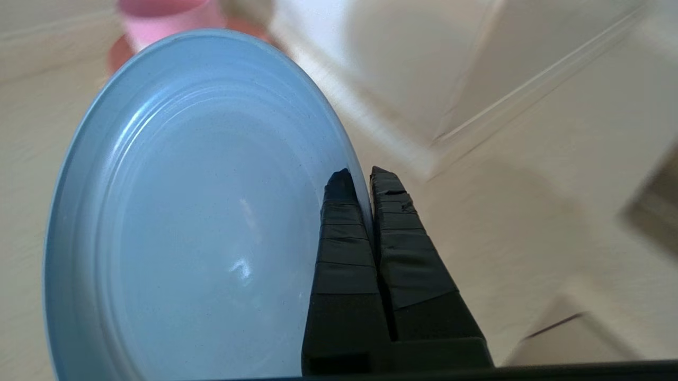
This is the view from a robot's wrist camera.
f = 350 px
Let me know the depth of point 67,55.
Along the camera's viewing axis, point 67,55 is 44.6 centimetres out.

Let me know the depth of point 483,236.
Along the camera's viewing axis, point 483,236 is 35.4 centimetres out.

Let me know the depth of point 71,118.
Along the camera's viewing axis, point 71,118 is 39.2 centimetres out.

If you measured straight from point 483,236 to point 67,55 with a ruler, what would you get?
Between point 483,236 and point 67,55, the distance is 56.1 centimetres.

